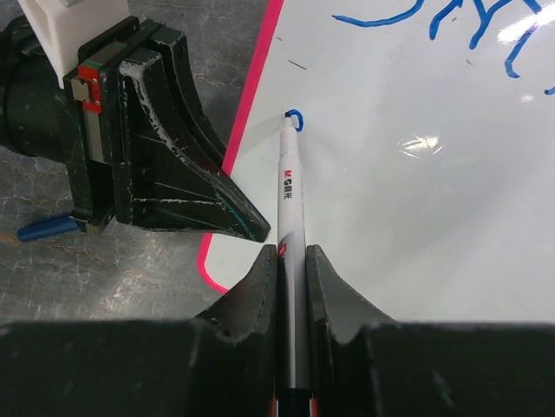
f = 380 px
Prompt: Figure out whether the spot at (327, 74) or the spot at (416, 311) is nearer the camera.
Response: spot at (327, 74)

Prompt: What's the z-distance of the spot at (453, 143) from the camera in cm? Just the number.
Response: 17.5

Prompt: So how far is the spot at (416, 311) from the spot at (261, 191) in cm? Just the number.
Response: 13.2

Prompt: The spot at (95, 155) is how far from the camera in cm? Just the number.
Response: 18.4

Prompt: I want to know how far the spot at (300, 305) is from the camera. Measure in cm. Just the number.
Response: 10.9

